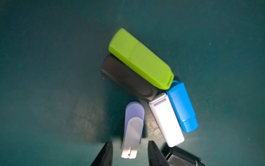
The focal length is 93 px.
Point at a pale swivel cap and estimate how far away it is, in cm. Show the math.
Pixel: (132, 129)
Edges: (130, 158), (136, 101)
Size in pixels = √((136 − 130)² + (158 − 101)²) = 57 px
Real size ≈ 5.5 cm
Depth = focal length × real size / size in pixels = 93 × 5.5 / 57 = 9.0 cm
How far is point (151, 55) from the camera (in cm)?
7.3
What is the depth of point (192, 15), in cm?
7.8
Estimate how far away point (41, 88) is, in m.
0.08
